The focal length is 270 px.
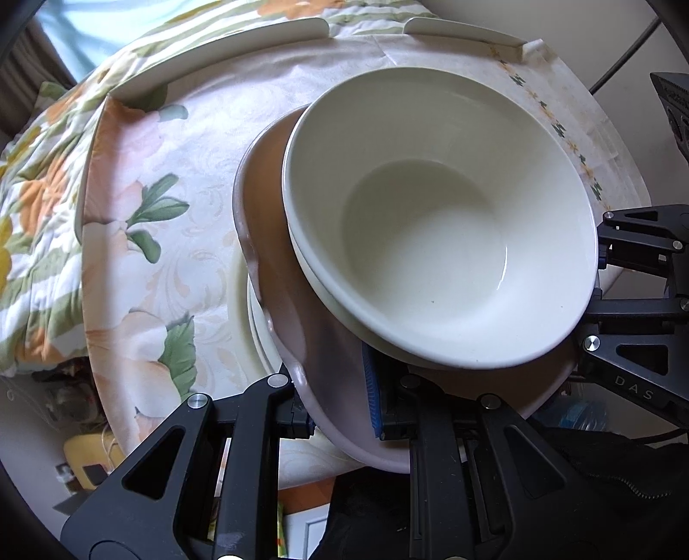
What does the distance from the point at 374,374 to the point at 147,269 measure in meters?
0.167

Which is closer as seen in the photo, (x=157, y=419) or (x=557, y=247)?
(x=557, y=247)

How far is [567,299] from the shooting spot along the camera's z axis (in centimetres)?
6.4

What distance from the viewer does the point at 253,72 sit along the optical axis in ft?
0.654

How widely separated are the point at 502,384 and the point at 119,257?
24.8cm

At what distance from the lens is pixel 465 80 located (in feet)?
0.267

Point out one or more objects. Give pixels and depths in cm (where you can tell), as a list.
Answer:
- flowered quilt (39,181)
- white plate (259,332): 13.7 cm
- pale pink wavy-rimmed plate (302,302): 7.9 cm
- floral cloth (142,224): 15.6 cm

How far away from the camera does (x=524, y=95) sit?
0.792 ft

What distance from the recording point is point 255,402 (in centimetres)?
6.8

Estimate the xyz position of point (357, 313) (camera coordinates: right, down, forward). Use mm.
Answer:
(2, 10, 51)

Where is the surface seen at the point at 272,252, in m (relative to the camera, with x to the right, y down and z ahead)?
(-0.022, -0.004, 0.078)

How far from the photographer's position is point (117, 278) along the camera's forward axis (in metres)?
0.142

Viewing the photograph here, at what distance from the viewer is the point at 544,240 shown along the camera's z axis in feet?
0.286

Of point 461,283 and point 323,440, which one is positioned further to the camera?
point 323,440

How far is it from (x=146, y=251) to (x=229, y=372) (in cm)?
10.6

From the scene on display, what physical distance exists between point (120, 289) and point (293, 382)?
0.162 meters

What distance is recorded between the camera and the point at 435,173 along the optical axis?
4.54 inches

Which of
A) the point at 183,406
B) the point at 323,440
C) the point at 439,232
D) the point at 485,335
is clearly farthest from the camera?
the point at 323,440
